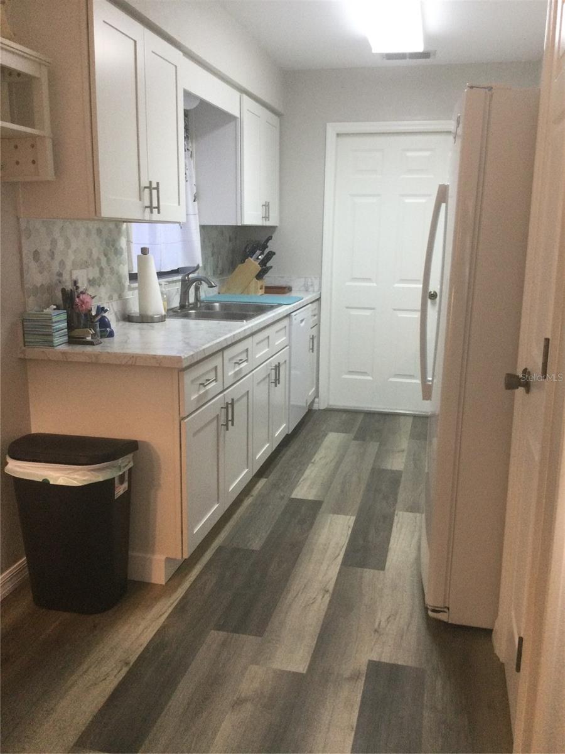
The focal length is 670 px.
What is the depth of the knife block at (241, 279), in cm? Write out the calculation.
Endpoints: (219, 290), (263, 290)
Actual size ≈ 31.6 cm
Apparent size = 263 − 219 = 44 px
Depth = focal length × actual size / apparent size = 670 × 31.6 / 44 = 481.2 cm
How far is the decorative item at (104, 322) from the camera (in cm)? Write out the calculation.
Endpoints: (99, 305), (108, 338)
Actual size ≈ 14.7 cm
Apparent size = √((108 − 99)² + (338 − 305)²) = 34 px
Depth = focal length × actual size / apparent size = 670 × 14.7 / 34 = 289.7 cm
